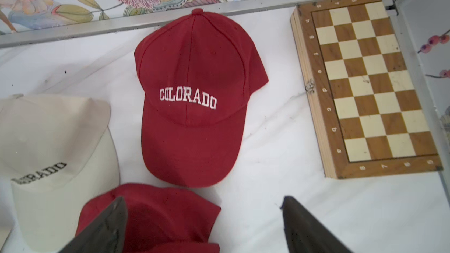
Hey, is the single maroon cap seen at (192, 96) within 6 cm of your fingertips right now?
Answer: no
Forward gap along the approach axis between gripper tips and the wooden chessboard seen at (366, 82)?
Answer: 17.0 cm
What move in the plane perpendicular to the gripper's axis makes the tool tip face the wooden chessboard seen at (366, 82) head-on?
Answer: right 21.8 cm, up 0.5 cm
